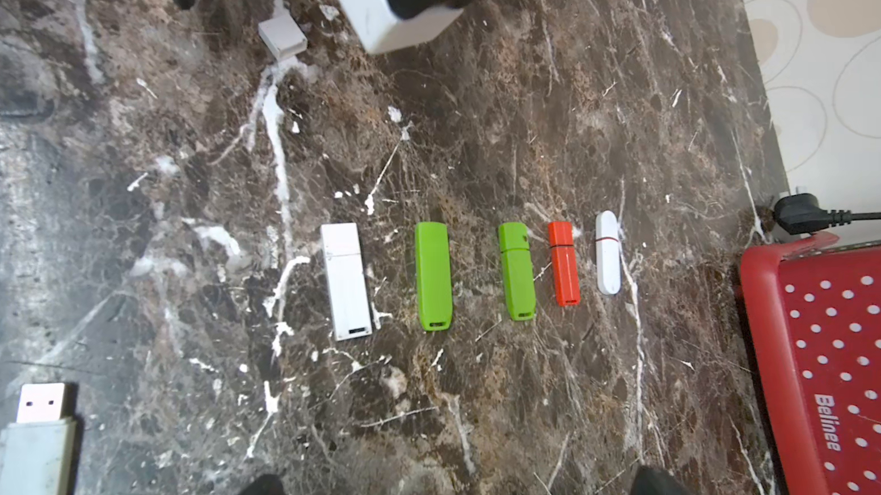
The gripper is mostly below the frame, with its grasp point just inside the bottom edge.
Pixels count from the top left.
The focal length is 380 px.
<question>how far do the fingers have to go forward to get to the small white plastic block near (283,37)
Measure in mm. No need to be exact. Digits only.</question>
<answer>171</answer>
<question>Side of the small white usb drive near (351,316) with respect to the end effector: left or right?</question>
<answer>left</answer>
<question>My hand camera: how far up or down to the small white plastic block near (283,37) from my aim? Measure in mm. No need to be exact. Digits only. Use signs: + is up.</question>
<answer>+102</answer>
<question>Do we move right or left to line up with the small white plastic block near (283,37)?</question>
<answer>left</answer>
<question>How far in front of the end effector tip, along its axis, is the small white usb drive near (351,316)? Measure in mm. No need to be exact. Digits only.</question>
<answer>101</answer>
